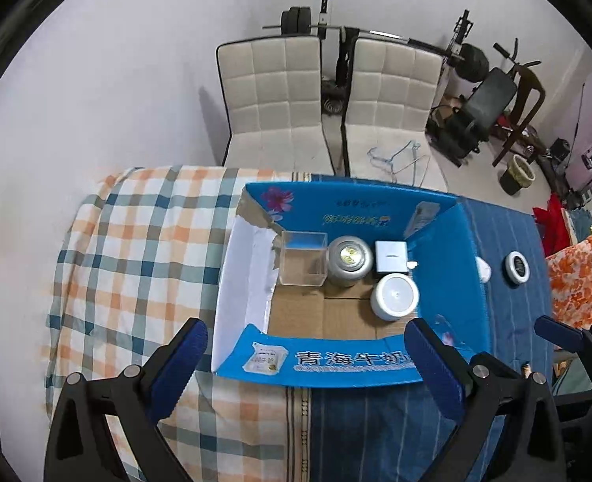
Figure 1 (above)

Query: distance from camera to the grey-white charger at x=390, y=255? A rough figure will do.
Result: It's 14 inches away.
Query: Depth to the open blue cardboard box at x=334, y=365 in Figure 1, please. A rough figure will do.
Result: 11 inches, roughly.
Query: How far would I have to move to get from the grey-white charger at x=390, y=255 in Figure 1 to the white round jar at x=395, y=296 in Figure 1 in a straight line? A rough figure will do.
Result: ~3 inches
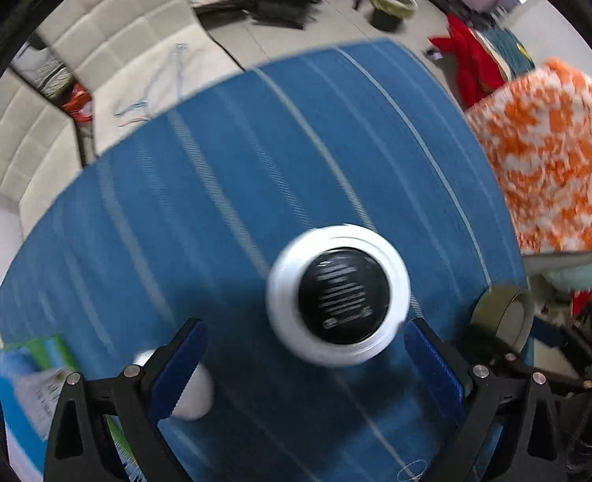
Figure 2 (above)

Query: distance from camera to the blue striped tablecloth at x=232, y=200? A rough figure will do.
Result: Somewhere near 6 inches.
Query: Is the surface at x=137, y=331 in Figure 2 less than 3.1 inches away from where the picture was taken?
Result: no
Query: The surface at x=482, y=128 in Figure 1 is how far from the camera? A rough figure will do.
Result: I'd say 47 inches.
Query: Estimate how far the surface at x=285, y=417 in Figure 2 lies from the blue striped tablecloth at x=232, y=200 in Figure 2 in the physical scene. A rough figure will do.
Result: About 6 inches apart.
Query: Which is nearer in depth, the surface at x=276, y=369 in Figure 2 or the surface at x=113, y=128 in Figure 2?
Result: The surface at x=276, y=369 in Figure 2 sits closer.
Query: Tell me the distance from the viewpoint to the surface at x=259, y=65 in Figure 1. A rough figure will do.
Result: Estimated at 30 inches.
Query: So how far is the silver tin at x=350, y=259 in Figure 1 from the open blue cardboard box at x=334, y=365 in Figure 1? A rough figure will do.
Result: Somewhere around 6 inches.
